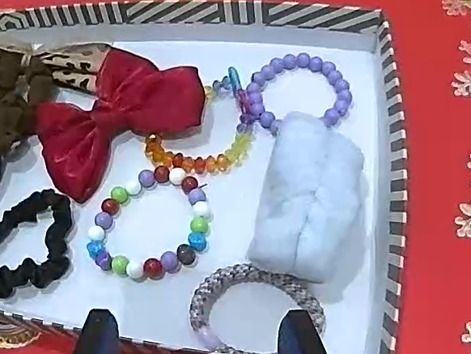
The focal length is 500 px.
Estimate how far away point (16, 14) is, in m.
0.36
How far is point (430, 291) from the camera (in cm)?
23.2
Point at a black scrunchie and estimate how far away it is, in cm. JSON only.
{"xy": [30, 272], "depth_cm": 25.8}
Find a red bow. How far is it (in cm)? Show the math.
Position in the image: (137, 96)
Edges: (44, 160), (185, 66)
Size in the image = √((185 - 44)² + (160 - 66)²) = 169 px
Physical size ≈ 10.4 cm
Depth = focal length · physical size / size in the image = 500 · 10.4 / 169 = 30.8 cm
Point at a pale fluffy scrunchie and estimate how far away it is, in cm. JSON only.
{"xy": [308, 206], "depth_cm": 22.2}
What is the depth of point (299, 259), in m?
0.22
